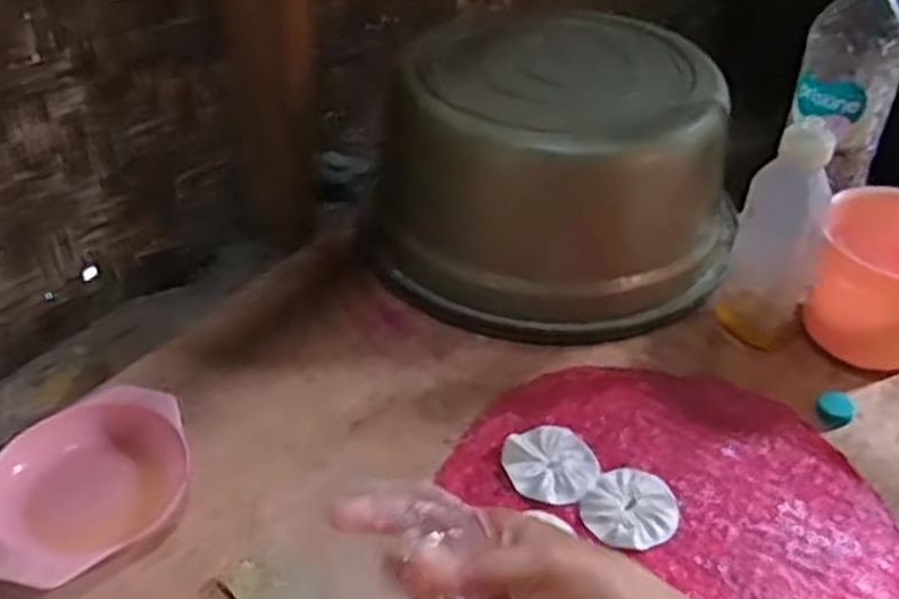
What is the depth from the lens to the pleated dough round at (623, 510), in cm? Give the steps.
Edges: (577, 511), (680, 511)
Actual size parallel to the image plane ≈ 8.0 cm
Apparent size = 680 - 577 = 103 px
Focal length ≈ 910 px
Distance from the camera = focal length * actual size / apparent size = 910 * 8.0 / 103 = 70.7 cm
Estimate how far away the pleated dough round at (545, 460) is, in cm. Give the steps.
Edges: (501, 465), (600, 466)
Actual size parallel to the image plane ≈ 8.1 cm
Apparent size = sqrt((600 - 501)^2 + (466 - 465)^2) = 99 px
Distance from the camera = focal length * actual size / apparent size = 910 * 8.1 / 99 = 74.5 cm
